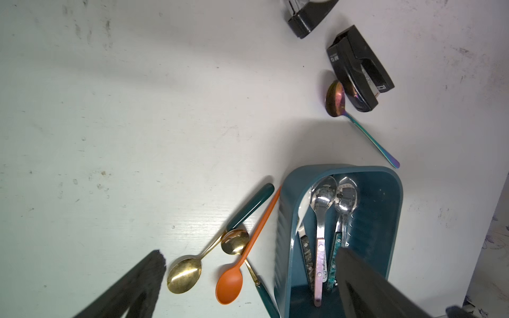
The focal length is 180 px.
If the hand sits mid-frame, which side of it, left or right, has less room to spare because of the black stapler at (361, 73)? Answer: right
If a laser pointer held at the black stapler put its dot on the orange spoon at (228, 286), in which direction across the image was it shining, right or left? Answer: left
Would moving the rainbow-tinted spoon at (334, 98) a bit to the left, as the camera sees it, bring it sideways closer to the orange spoon at (228, 286)? Answer: yes
From the camera's view, if the gripper moved a little rightward, would the space between it and the rainbow-tinted spoon at (334, 98) get larger or smaller? Answer: smaller
